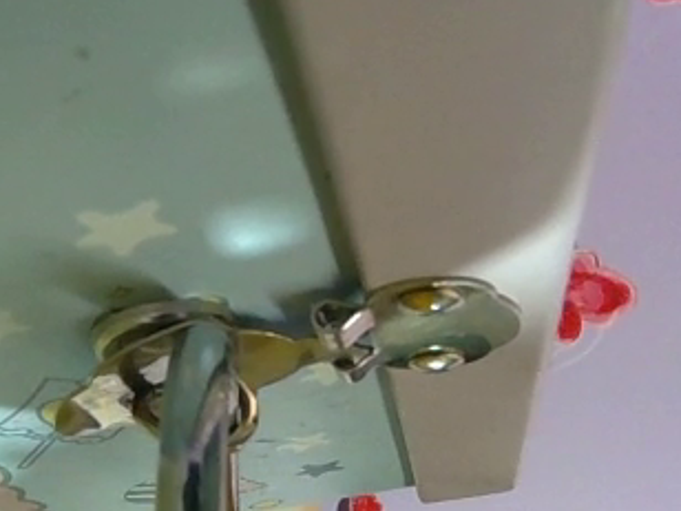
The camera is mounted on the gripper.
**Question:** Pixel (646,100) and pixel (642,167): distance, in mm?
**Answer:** 52 mm or so.

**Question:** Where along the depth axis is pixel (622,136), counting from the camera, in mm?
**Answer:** The camera is 681 mm from pixel (622,136).

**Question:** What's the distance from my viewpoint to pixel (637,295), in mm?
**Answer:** Looks like 649 mm.

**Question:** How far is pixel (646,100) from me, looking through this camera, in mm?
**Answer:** Roughly 685 mm.

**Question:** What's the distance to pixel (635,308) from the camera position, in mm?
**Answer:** I'd estimate 647 mm.

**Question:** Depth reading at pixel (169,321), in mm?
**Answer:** The depth is 83 mm.

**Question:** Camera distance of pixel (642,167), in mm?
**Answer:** It's about 672 mm away.

